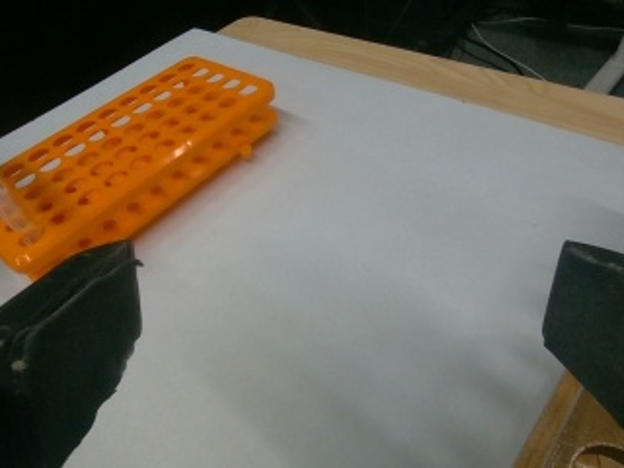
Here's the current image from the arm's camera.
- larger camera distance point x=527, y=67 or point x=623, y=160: point x=527, y=67
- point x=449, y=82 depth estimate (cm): 45
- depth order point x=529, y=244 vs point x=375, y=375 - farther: point x=529, y=244
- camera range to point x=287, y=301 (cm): 27
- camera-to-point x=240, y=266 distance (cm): 30
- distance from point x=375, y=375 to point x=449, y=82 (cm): 34
